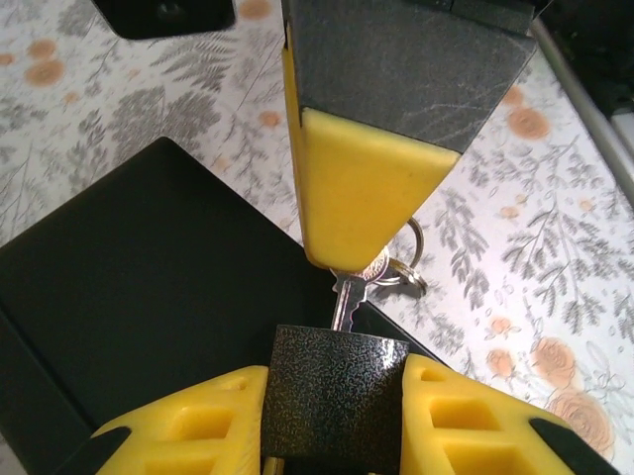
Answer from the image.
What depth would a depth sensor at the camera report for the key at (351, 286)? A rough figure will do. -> Approximately 10 cm
